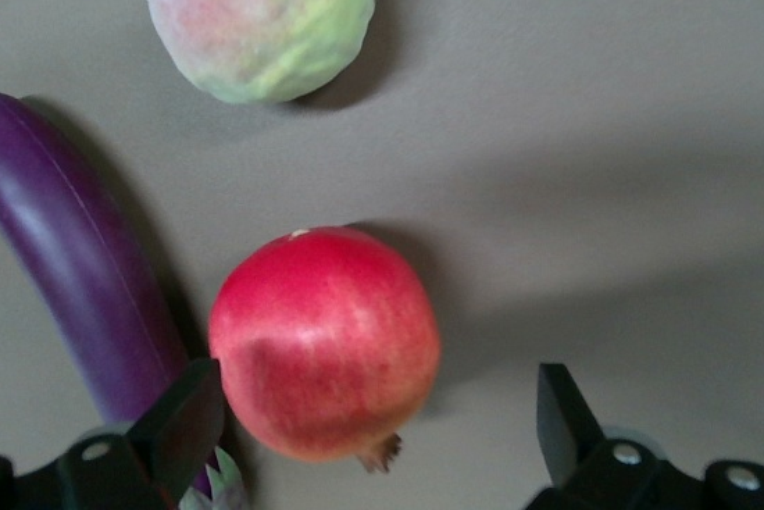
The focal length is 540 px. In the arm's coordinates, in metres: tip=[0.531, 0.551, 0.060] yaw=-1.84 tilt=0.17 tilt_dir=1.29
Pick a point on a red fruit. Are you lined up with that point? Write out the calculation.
Red fruit: at (325, 343)
Spot straight below the gripper: (384, 374)
Error right in the picture ~ -0.014 m
Error up in the picture ~ 0.014 m
Picture right, in the arm's axes = (cos(yaw), sin(yaw)) = (cos(-1.84), sin(-1.84)) = (-0.266, -0.964)
Picture up, in the arm's axes = (-sin(yaw), cos(yaw)) = (0.964, -0.266)
Move = error right * picture right + error up * picture up = -0.014 * (-0.266, -0.964) + 0.014 * (0.964, -0.266) = (0.017, 0.010) m
Target = tip + move = (0.531, 0.551) + (0.017, 0.010) = (0.548, 0.561) m
Distance to move = sqrt(0.017**2 + 0.010**2) = 0.01972 m
Lined up (within 0.02 m)? 0.01972 < 0.02, so yes
